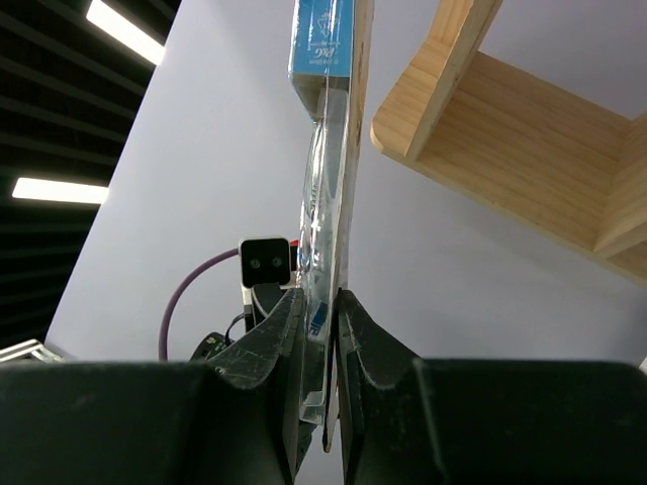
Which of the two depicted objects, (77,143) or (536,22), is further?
(77,143)

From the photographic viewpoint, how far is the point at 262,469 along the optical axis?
0.215ft

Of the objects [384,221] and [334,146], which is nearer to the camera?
[334,146]

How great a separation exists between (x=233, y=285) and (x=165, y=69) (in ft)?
1.352

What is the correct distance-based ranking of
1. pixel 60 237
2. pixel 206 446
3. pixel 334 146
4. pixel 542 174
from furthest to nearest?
pixel 60 237, pixel 542 174, pixel 334 146, pixel 206 446

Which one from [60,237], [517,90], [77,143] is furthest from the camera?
[60,237]

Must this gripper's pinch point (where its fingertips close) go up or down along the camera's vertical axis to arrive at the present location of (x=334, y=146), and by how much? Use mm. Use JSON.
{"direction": "up", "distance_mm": 48}

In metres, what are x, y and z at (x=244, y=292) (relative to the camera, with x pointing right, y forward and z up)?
(-0.064, 0.329, -0.042)

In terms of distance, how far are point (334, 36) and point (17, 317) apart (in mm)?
2857

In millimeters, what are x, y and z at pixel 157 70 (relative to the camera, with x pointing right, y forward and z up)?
(-300, 722, 313)

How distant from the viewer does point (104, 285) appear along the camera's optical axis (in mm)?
776

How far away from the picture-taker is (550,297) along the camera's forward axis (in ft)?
2.019

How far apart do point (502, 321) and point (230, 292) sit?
0.464 metres

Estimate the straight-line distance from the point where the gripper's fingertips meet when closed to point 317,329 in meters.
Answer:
0.026

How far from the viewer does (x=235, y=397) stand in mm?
45

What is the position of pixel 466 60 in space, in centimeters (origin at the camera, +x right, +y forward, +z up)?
(11.3, 30.6, 14.1)

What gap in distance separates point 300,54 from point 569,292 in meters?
0.636

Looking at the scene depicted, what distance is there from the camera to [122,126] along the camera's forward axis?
7.608 ft

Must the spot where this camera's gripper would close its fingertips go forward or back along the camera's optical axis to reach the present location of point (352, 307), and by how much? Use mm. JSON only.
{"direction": "back", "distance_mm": 32}

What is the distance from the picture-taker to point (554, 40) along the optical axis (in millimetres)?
592

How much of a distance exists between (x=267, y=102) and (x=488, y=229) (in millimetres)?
424

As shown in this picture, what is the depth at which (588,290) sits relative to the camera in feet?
1.984

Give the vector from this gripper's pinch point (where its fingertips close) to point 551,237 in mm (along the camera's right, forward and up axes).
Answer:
(242, 262, 22)

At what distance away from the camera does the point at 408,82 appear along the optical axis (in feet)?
1.540

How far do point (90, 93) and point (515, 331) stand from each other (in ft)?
7.228

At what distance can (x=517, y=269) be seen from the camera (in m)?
0.622

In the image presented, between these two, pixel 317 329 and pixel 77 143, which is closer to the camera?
pixel 317 329
